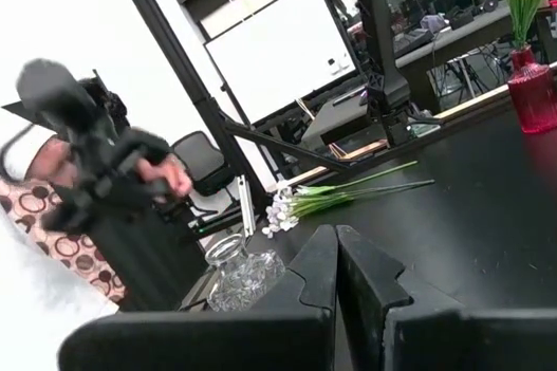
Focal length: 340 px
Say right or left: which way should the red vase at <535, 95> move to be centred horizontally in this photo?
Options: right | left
left
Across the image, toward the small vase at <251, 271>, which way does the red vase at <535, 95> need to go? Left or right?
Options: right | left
left
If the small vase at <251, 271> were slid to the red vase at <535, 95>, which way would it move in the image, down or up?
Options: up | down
up
